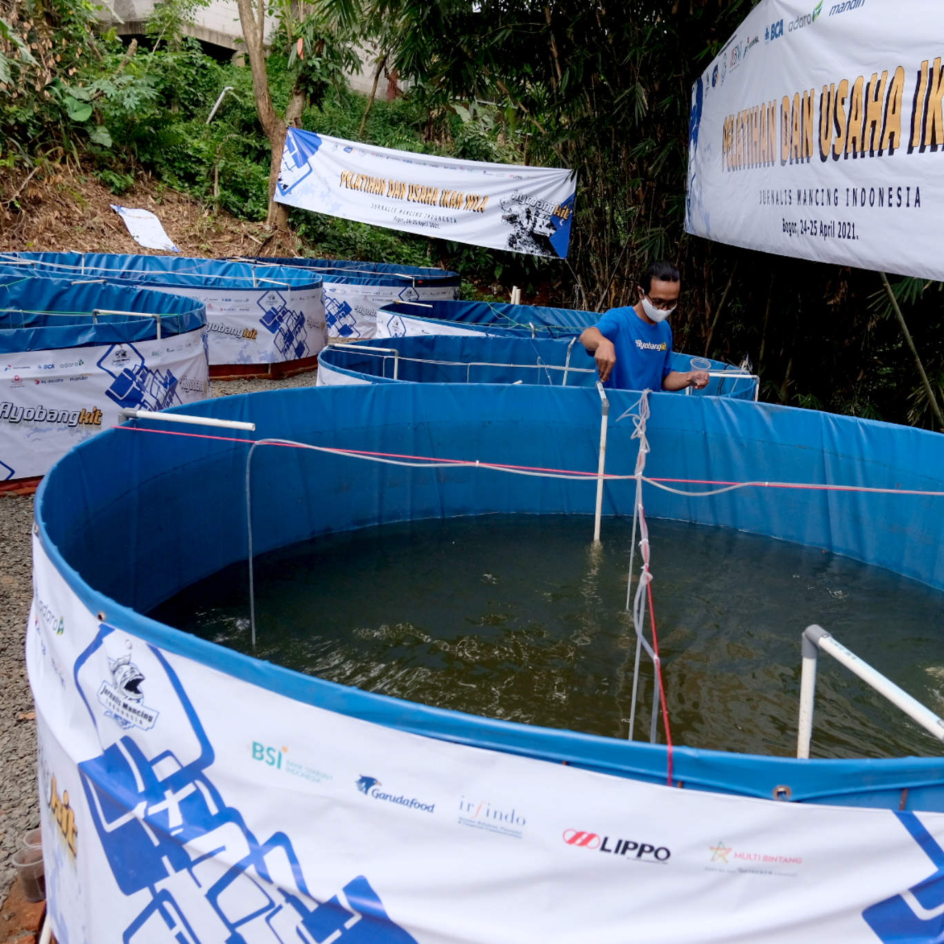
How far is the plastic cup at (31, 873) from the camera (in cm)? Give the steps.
Endpoints: (27, 847), (32, 901)
True span ≈ 18.2 cm
Apparent span = √((32 - 27)² + (901 - 847)²) = 54 px
Focal length ≈ 890 px
Distance = focal length × true span / apparent span = 890 × 18.2 / 54 = 300.0 cm
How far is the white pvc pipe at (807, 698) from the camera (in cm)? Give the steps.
Endpoints: (810, 640), (804, 758)
True span ≈ 30.3 cm
Apparent span = √((810 - 804)² + (758 - 640)²) = 118 px
Distance = focal length × true span / apparent span = 890 × 30.3 / 118 = 228.5 cm
